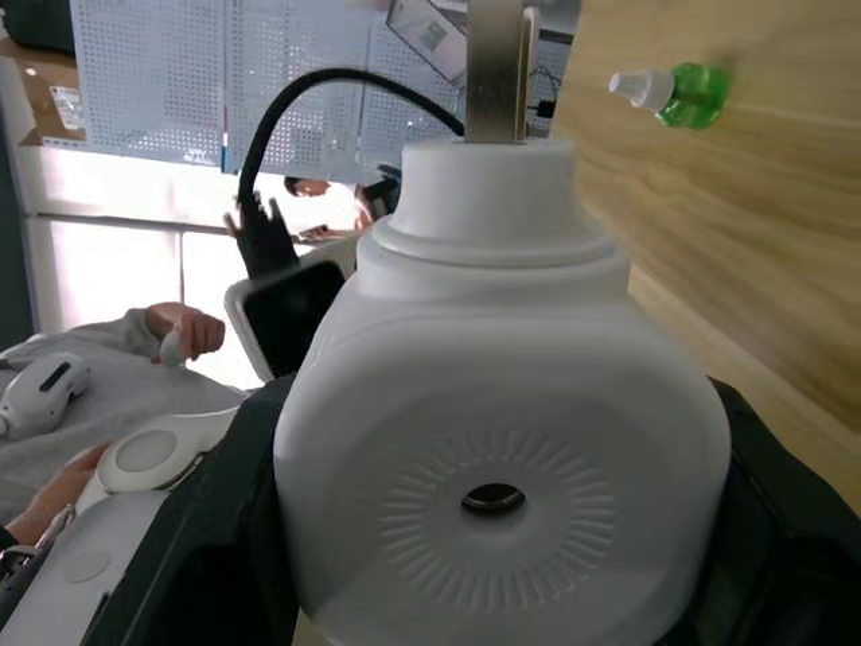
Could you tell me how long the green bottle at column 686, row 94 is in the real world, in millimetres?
approx. 72 mm

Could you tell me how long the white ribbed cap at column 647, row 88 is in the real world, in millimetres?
approx. 40 mm

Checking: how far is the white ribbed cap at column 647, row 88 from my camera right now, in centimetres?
approx. 36.0 cm

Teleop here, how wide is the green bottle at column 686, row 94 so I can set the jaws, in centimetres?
approx. 3.8 cm

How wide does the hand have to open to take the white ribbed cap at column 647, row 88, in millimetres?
approx. 23 mm

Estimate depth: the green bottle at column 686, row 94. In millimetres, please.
approx. 363 mm

